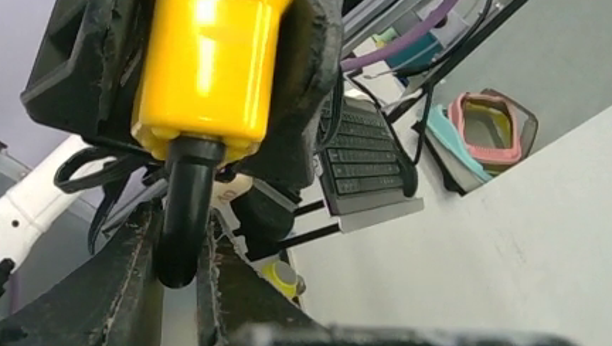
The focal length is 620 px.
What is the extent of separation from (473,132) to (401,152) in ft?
6.289

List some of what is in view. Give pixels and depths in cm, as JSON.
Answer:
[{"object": "glossy yellow padlock", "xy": [214, 53], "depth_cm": 11.4}]

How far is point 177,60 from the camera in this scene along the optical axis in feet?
0.367

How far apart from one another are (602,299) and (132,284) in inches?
93.21

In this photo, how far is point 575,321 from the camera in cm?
222.7

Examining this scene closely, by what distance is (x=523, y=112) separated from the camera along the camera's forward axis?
275.1cm

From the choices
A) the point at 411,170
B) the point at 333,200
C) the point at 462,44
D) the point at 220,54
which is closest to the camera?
the point at 220,54

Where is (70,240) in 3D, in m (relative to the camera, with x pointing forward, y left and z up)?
(0.849, 0.340, -0.098)

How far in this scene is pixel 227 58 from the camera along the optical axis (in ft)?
0.374

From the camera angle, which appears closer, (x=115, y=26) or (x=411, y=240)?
(x=115, y=26)

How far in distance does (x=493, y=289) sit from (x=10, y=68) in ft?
6.883

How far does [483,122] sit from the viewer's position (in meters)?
2.876

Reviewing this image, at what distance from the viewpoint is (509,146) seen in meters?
2.730

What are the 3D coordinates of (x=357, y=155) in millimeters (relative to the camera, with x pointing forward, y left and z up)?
(850, -66, 25)

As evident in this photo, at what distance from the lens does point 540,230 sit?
245.2 centimetres

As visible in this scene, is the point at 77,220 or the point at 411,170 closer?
the point at 77,220

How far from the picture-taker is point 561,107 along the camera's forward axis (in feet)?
8.676

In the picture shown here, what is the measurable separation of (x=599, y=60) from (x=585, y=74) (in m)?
0.073
